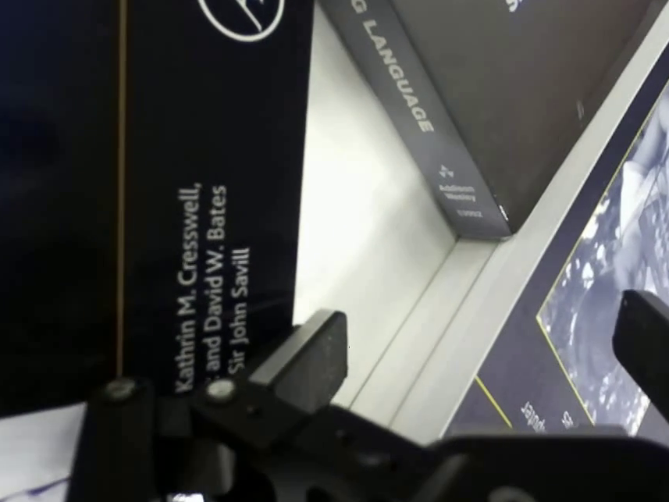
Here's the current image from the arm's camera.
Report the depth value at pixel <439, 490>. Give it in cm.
Its depth is about 7.4 cm.
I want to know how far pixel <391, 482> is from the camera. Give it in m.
That's 0.079 m.
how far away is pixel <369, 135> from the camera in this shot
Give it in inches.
It's 6.4 in away.
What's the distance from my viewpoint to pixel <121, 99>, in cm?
Roughly 10.4 cm from the viewpoint.
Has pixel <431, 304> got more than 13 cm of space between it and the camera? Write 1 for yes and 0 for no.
1
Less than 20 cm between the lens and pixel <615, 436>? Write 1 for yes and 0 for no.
1
